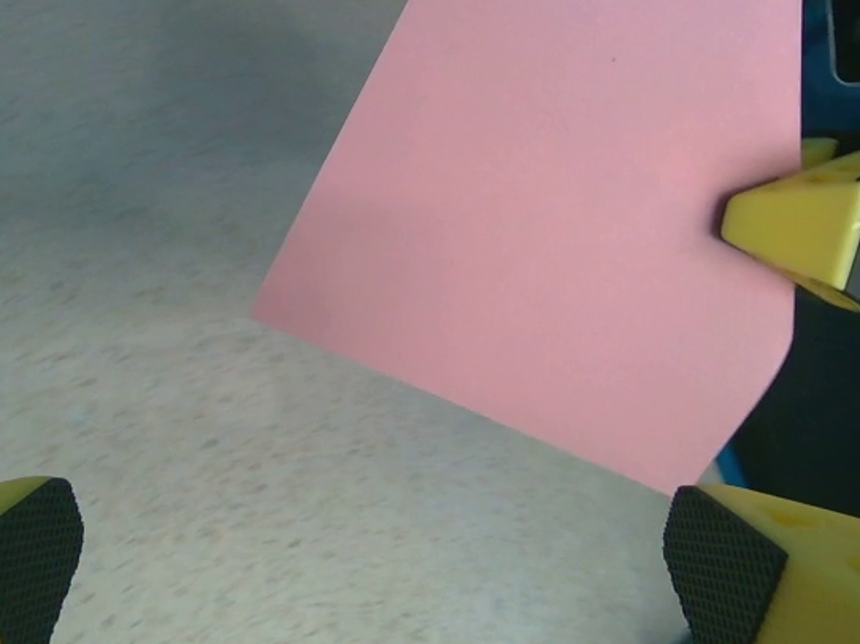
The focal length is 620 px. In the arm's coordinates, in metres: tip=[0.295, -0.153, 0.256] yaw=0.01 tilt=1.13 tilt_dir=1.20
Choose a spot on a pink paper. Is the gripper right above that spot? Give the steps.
Pink paper: at (502, 243)
Where the gripper would land: (23, 590)
Gap right in the picture ≈ 0.076 m
Gap up in the picture ≈ 0.095 m
Picture right, in the arm's axes = (cos(yaw), sin(yaw)) = (cos(0.01), sin(0.01)) = (1.000, 0.010)
Picture up, in the arm's axes = (-sin(yaw), cos(yaw)) = (-0.010, 1.000)
Move = gap right · picture right + gap up · picture up = 0.076 · (1.000, 0.010) + 0.095 · (-0.010, 1.000) = (0.075, 0.096) m
Target = tip + move = (0.295, -0.153) + (0.075, 0.096) = (0.370, -0.057) m
Distance to move = √(0.075² + 0.096²) = 0.122 m
Lined up (within 0.02 m)? 0.122 ≥ 0.02, so no
